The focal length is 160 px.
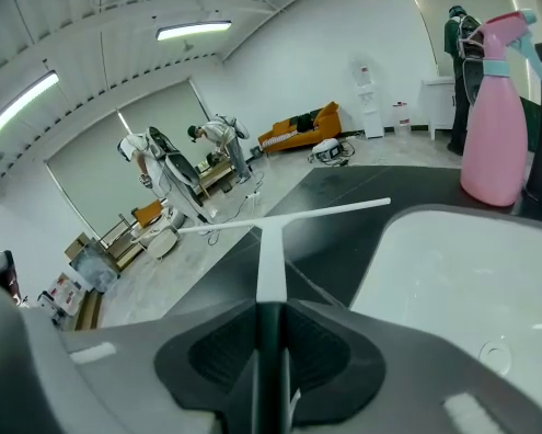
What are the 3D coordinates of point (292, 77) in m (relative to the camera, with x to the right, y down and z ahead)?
(0.423, -2.716, 2.641)

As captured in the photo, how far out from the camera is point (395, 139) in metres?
1.950

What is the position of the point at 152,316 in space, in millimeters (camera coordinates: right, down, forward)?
(-1169, 980, 1285)

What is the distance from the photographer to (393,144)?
1.880m

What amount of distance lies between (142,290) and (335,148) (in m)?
3.211

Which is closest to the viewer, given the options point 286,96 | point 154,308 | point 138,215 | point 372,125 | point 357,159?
point 154,308

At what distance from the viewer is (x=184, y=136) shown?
3188 millimetres

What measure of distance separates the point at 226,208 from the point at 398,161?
2.317 m

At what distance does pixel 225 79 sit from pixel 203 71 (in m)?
0.559

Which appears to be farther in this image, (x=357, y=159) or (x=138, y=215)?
(x=138, y=215)

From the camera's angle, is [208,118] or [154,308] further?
[208,118]

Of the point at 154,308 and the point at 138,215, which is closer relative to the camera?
the point at 154,308

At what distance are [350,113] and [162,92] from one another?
3.782m

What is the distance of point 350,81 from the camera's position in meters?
2.113

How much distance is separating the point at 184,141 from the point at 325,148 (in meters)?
2.954

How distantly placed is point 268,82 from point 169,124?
230.6 centimetres

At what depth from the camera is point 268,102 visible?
3353 millimetres

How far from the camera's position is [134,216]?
2700 mm

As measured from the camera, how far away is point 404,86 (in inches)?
64.59

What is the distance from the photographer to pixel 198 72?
2.844 m

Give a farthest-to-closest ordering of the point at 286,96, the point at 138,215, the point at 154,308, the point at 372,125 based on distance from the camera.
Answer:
the point at 286,96
the point at 138,215
the point at 372,125
the point at 154,308

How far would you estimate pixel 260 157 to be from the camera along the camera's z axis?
13.609 feet

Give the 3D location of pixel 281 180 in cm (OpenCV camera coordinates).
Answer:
(15.8, -53.3, 236.2)
